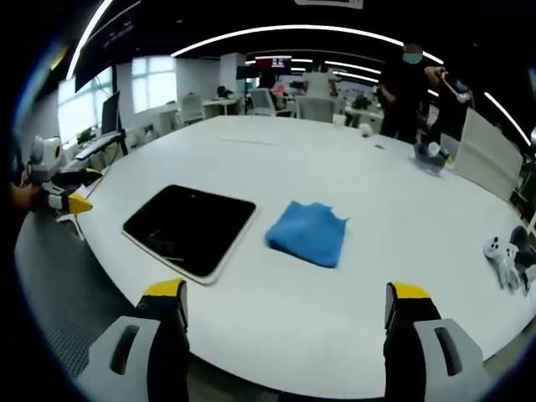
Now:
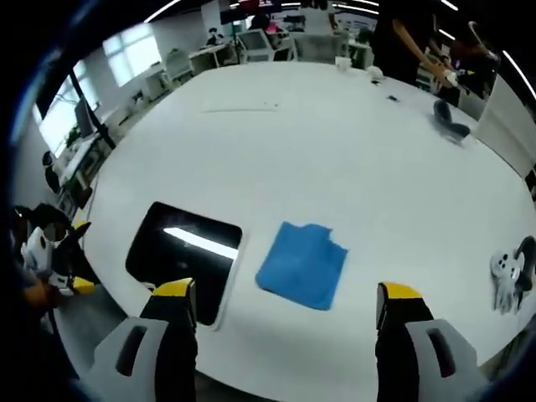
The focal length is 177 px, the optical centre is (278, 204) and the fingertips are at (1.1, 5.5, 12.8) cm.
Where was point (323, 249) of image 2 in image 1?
[327, 217]
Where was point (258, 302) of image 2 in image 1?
[264, 259]
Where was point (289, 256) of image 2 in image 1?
[296, 222]
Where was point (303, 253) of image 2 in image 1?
[309, 220]
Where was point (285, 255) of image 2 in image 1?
[292, 221]
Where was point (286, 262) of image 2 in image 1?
[293, 225]
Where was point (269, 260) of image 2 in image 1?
[277, 224]
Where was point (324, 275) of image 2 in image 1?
[329, 238]
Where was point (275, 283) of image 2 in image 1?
[284, 237]
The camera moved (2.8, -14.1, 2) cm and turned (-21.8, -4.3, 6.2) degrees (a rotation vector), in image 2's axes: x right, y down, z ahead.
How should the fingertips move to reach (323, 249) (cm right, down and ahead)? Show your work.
In image 1: (327, 217)
Lens distortion: small
Corrected for the turn = (327, 217) rotated by (21.8, 4.3, -6.2) degrees = (342, 141)
Parallax in y = 141 − 249 = -108 px
Pixels from centre = 141 − 204 = -63 px
Depth = (focal length × move down − pixels from centre × move ahead) / parallax = (177 × (-14.1) − (-63) × 2) / (-108) = (-2495.7 − (-126)) / (-108) = -2369.7 / (-108) = 21.9 cm
Right of the camera ≈ 5.9 cm
Down from the camera ≈ 5.8 cm
Offset = (right, down, depth) − fingertips = (5.9, 5.8, 21.9) − (1.1, 5.5, 12.8) = (4.8, 0.3, 9.1) cm
Between the fingers? no
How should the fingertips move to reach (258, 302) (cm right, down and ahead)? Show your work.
In image 1: (264, 259)
Lens distortion: too large to triangulate
Depth ≈ 20.6 cm
Right of the camera ≈ -2.6 cm
Down from the camera ≈ 12.9 cm
Offset = (right, down, depth) − fingertips = (-2.6, 12.9, 20.6) − (1.1, 5.5, 12.8) = (-3.7, 7.4, 7.8) cm
Between the fingers? no
